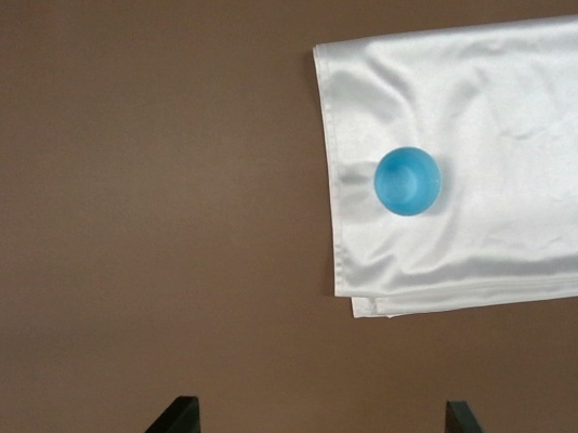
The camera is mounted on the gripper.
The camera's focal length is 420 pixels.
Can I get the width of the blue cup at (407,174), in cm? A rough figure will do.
It measures about 7 cm.
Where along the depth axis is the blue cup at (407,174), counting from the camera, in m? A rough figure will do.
Looks like 0.45 m.
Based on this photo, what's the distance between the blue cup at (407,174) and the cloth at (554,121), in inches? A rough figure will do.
Somewhere around 9 in.
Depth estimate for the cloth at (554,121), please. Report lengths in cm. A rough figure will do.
Around 53 cm.
